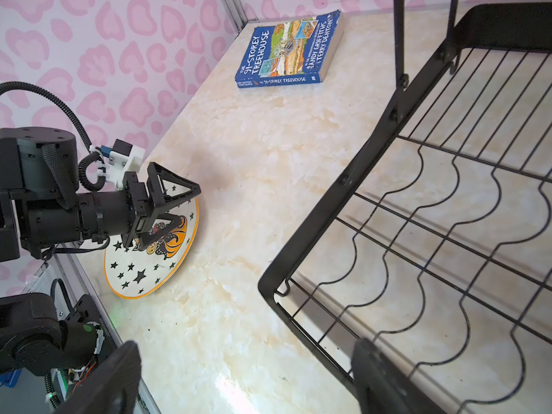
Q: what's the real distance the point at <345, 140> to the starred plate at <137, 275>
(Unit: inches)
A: 15.9 in
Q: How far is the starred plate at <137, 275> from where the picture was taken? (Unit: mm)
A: 418 mm
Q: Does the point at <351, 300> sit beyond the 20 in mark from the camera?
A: no
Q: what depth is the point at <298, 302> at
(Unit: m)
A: 0.319 m
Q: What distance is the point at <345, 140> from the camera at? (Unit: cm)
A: 40.3 cm
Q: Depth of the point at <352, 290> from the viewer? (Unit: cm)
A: 30.4 cm
